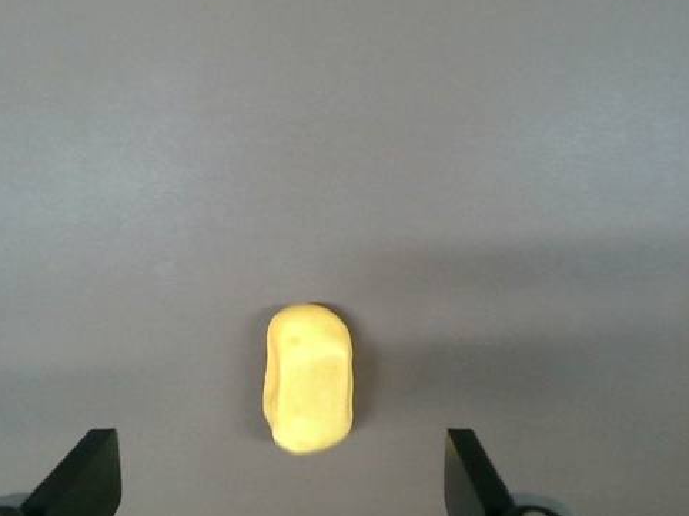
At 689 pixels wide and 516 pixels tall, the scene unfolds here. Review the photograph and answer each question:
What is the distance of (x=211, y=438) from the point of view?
0.350m

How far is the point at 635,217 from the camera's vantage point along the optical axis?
0.356m

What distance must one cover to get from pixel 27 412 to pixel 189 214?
0.165 m

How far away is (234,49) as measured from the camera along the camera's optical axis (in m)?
0.337

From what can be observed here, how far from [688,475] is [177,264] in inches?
14.06

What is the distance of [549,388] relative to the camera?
1.183ft

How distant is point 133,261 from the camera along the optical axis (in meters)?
0.341

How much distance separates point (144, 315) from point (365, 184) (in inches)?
6.37

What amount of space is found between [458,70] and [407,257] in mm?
120

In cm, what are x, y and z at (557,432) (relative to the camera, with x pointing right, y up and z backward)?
(13.7, -11.3, -36.3)

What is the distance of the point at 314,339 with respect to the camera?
30.5cm

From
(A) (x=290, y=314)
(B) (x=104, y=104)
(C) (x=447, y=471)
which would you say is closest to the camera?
(C) (x=447, y=471)

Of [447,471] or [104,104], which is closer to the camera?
[447,471]

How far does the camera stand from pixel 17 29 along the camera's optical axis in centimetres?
32.9

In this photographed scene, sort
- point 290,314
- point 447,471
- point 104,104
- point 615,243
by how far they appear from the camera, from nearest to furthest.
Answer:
point 447,471
point 290,314
point 104,104
point 615,243

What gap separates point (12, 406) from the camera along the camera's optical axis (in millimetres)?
342

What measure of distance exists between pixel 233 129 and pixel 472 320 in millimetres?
193

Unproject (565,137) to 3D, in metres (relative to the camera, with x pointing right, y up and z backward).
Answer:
(0.138, 0.075, -0.351)

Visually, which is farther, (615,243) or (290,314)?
(615,243)

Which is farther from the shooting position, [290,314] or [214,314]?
[214,314]

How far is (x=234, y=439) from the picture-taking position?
0.351 metres

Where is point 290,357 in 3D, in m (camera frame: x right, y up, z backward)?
(-0.030, -0.055, -0.304)

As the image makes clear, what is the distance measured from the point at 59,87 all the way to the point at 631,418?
1.377 ft
